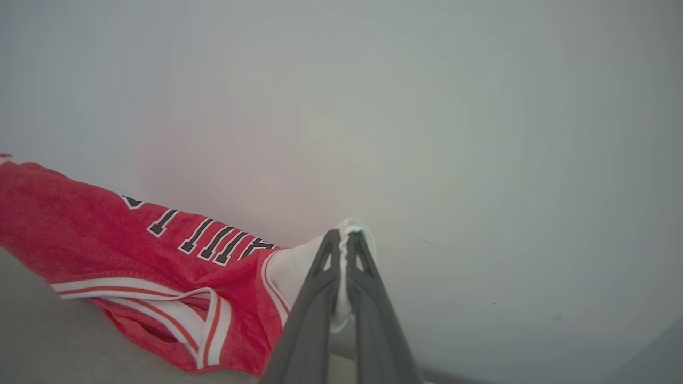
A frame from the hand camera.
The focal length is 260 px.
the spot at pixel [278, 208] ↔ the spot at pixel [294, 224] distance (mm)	23
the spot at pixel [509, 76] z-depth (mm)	192
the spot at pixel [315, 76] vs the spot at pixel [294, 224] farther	spot at pixel [294, 224]
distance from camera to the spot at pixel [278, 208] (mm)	271
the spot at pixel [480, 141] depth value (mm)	185
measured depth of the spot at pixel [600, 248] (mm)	205
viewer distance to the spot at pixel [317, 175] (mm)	231
